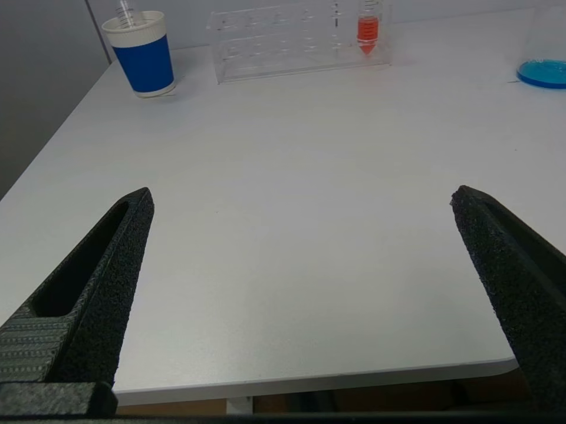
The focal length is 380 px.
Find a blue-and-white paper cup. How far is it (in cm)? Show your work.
Position in the image: (140, 42)
Edges: (134, 26), (150, 96)
Size in pixels = sqrt((150 - 134)^2 + (96 - 26)^2) = 72 px
Real size: about 8.9 cm
Depth = focal length * real size / size in pixels = 380 * 8.9 / 72 = 47.0 cm
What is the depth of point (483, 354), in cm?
20.6
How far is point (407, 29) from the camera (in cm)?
61.3
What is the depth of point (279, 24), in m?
0.577
